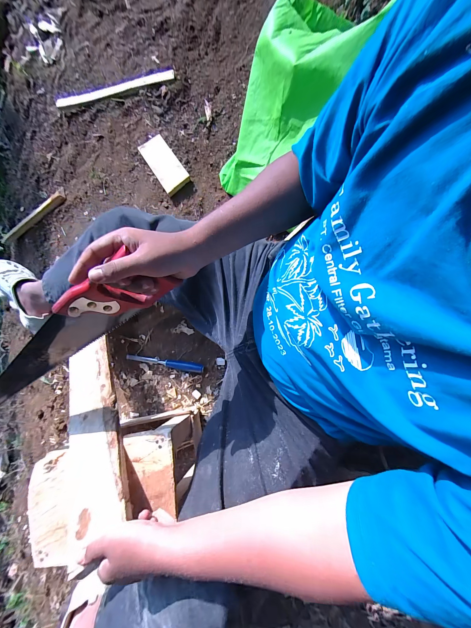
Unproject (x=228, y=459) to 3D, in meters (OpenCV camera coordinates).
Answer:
(-0.010, 0.234, 0.371)

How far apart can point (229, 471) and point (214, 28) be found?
1.428 metres

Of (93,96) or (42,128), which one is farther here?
(42,128)

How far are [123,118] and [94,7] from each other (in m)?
0.766

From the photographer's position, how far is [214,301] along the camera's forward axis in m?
0.465

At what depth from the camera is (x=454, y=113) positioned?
0.457 feet

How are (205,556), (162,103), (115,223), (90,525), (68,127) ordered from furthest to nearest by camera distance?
(68,127) > (162,103) > (115,223) > (90,525) > (205,556)

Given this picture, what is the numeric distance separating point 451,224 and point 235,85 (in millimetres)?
997

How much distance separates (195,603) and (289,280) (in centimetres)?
43.3

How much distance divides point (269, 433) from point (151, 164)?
2.833ft

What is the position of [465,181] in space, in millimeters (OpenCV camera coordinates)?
(138, -80, 140)

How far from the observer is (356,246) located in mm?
206

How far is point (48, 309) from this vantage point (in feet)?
2.232

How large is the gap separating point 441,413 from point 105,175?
1065 millimetres

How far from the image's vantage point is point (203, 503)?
35.4cm

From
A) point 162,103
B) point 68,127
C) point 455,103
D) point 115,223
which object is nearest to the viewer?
point 455,103

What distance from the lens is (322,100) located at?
0.452m

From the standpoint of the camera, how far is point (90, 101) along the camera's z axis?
2.994 feet

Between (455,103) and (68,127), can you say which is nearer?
(455,103)

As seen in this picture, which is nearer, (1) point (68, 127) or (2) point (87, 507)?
(2) point (87, 507)

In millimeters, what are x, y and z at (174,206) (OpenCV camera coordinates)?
(-196, -342, 743)

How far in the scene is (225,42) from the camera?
2.775ft

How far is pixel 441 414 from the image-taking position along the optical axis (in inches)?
6.78
